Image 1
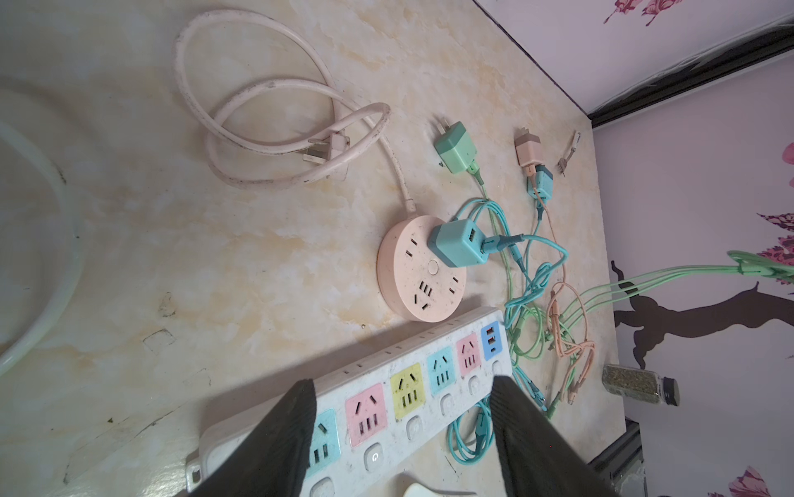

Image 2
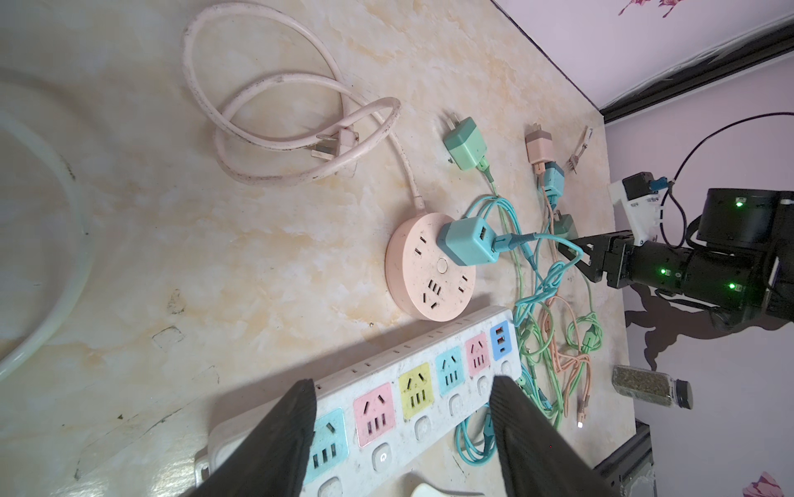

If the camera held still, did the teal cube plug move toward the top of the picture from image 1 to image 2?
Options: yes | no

yes

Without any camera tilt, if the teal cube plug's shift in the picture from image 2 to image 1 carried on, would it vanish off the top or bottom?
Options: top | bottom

bottom

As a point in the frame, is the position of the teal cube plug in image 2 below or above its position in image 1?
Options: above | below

above

